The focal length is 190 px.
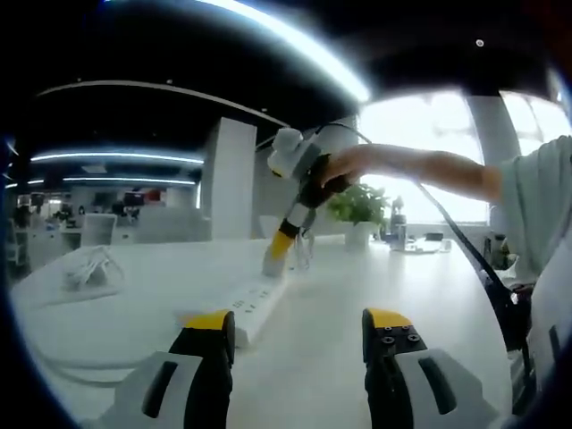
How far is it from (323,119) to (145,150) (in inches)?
137.23

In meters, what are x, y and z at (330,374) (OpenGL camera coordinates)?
(0.030, -0.125, -0.118)

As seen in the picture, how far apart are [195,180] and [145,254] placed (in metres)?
4.17

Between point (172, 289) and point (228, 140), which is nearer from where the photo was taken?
point (172, 289)

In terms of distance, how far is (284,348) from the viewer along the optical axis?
159 millimetres

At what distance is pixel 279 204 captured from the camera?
3.08 meters

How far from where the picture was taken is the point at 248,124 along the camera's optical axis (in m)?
2.52

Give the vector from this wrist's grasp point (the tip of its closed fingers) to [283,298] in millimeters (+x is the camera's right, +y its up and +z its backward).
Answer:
(-15, -70, -167)

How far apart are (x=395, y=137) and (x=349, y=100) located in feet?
2.74

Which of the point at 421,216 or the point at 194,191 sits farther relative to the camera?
the point at 194,191

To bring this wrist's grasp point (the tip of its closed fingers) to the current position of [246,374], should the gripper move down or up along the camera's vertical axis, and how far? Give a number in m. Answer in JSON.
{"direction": "down", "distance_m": 0.073}

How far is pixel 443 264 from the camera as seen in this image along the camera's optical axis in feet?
1.53

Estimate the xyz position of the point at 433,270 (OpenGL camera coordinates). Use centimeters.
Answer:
(38.9, -13.0, -41.1)

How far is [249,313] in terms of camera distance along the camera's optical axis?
0.18 m

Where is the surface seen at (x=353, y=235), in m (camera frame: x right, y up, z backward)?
(0.291, -0.057, -0.901)

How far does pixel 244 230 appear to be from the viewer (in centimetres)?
267.2

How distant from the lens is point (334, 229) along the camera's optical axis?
2395mm

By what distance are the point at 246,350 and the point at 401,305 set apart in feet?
0.76

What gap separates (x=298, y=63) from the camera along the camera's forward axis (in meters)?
1.53

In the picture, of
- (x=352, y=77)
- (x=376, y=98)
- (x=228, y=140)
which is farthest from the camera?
(x=228, y=140)

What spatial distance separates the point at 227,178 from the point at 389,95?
8.045 feet

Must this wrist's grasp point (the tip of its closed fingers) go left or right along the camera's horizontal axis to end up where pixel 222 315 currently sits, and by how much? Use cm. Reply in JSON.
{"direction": "left", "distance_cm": 3.8}

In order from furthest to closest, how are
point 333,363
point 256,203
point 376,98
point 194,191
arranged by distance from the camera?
point 194,191, point 256,203, point 376,98, point 333,363

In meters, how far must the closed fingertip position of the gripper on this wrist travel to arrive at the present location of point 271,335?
0.09

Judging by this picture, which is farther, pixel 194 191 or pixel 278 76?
pixel 194 191

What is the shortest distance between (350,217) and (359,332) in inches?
29.41

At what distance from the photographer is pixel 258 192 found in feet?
11.20
